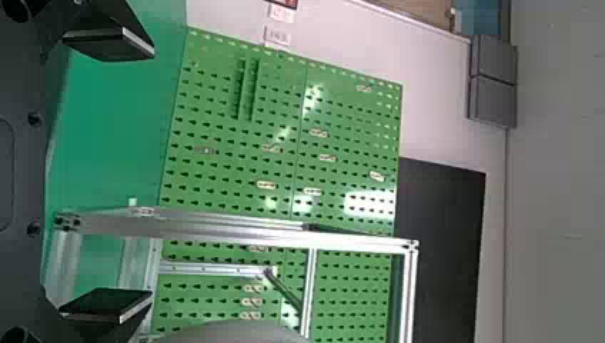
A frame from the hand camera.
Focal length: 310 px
the surface at (207, 15) / the surface at (247, 43) distance (metres) = 0.27
distant one of the surface at (247, 43), the surface at (156, 139) = surface at (247, 43)
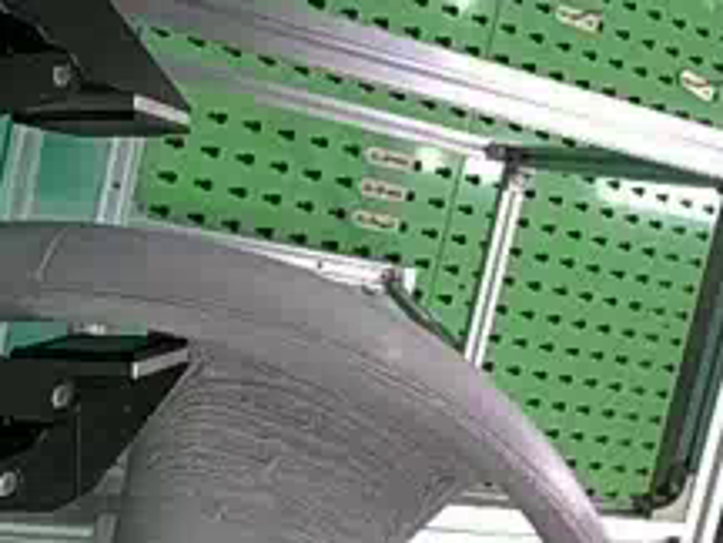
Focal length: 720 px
the surface at (423, 21) / the surface at (383, 75) distance (metres) = 0.87
distant one of the surface at (667, 360), the surface at (82, 299) = surface at (667, 360)
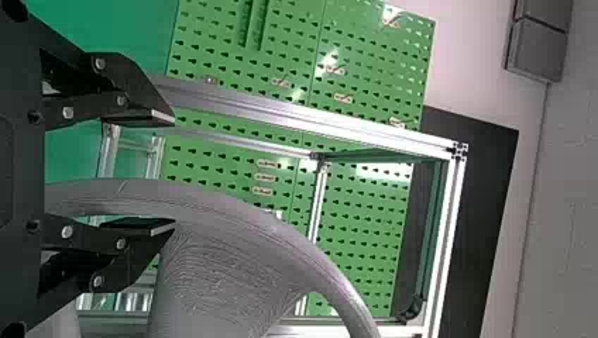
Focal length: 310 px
the surface at (360, 237) / the surface at (467, 83) distance (metres) = 0.94
distant one of the surface at (467, 83), the surface at (268, 188) = surface at (467, 83)
